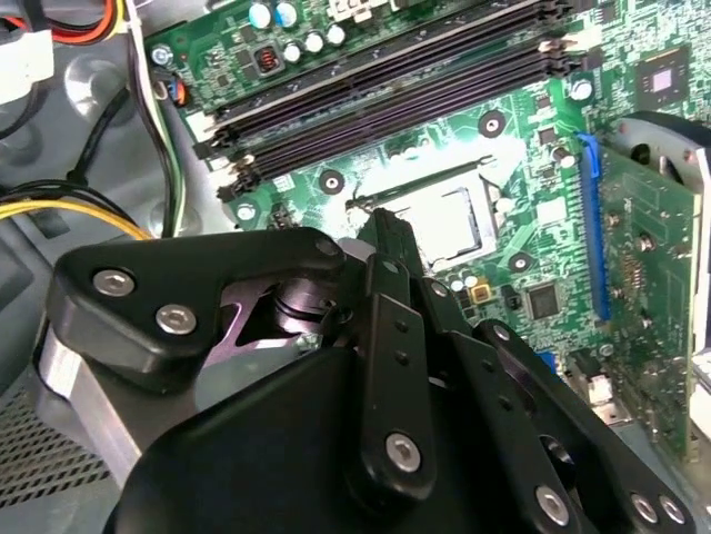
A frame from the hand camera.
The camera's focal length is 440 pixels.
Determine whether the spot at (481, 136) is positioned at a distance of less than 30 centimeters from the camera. yes
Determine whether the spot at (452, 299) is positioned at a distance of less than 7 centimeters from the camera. no
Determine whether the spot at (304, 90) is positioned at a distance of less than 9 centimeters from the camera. no
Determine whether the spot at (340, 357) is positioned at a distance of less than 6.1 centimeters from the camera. no
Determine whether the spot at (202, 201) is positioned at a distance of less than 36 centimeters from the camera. yes
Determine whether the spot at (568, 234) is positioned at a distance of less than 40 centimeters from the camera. yes
